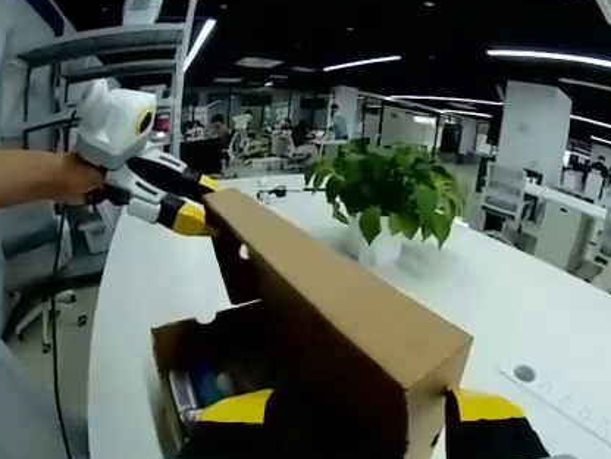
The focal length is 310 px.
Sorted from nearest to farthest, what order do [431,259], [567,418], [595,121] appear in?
[567,418], [431,259], [595,121]

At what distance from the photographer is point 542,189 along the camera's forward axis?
8.800 ft

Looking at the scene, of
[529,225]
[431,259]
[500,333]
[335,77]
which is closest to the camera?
[500,333]

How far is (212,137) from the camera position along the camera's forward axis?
2.814 m

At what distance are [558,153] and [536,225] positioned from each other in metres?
2.590

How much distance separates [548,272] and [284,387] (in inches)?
32.80

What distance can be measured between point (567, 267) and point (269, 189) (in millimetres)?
2828

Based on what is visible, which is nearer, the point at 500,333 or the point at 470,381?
the point at 470,381

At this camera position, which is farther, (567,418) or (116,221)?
(116,221)

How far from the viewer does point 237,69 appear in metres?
5.980

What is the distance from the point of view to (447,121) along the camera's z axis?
5412 mm

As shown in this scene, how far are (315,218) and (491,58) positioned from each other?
4.886 m

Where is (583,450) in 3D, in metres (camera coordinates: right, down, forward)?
(0.342, 0.280, 0.192)

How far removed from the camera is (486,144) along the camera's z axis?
5.028 metres

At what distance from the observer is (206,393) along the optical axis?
0.314m

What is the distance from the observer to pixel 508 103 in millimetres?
4482

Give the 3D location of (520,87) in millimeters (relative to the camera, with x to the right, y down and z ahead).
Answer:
(3726, -2737, 4209)

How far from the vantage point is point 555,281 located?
64.9 cm

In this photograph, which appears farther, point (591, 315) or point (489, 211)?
point (489, 211)

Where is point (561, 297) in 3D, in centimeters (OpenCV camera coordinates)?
(63.3, 16.1, 56.5)

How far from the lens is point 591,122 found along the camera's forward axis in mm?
3780

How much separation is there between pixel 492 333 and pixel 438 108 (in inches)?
239.12

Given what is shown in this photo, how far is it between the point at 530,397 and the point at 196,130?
20.259ft
